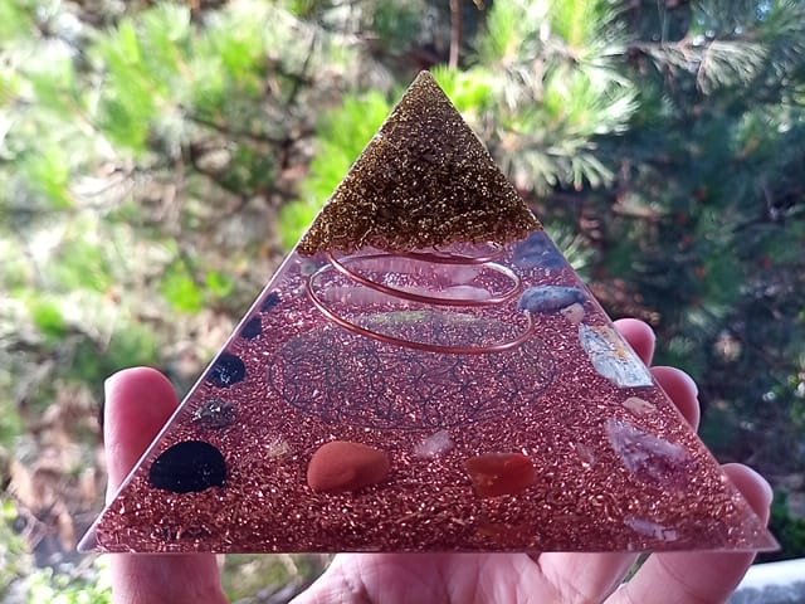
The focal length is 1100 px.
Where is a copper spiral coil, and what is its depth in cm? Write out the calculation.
Location: (421, 298)
Opposite edges: (306, 286), (530, 316)
Apparent size = sqrt((530 - 306)^2 + (316 - 286)^2) = 226 px
Real size: about 5.6 cm
Depth = focal length * real size / apparent size = 1100 * 5.6 / 226 = 27.3 cm
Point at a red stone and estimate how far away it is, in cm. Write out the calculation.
Location: (346, 467)
Opposite edges: (307, 472), (388, 461)
Apparent size = sqrt((388 - 307)^2 + (472 - 461)^2) = 82 px
Real size: about 1.7 cm
Depth = focal length * real size / apparent size = 1100 * 1.7 / 82 = 22.8 cm
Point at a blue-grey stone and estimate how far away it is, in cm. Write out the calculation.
Location: (550, 298)
Opposite edges: (520, 301), (585, 296)
Apparent size = sqrt((585 - 520)^2 + (301 - 296)^2) = 65 px
Real size: about 1.6 cm
Depth = focal length * real size / apparent size = 1100 * 1.6 / 65 = 27.1 cm
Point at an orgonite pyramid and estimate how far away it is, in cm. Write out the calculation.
Location: (428, 390)
Opposite edges: (191, 390), (664, 395)
Apparent size = sqrt((664 - 191)^2 + (395 - 390)^2) = 473 px
Real size: about 10.6 cm
Depth = focal length * real size / apparent size = 1100 * 10.6 / 473 = 24.7 cm
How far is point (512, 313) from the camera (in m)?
0.27
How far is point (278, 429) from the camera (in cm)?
24.0
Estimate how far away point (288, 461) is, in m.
0.23
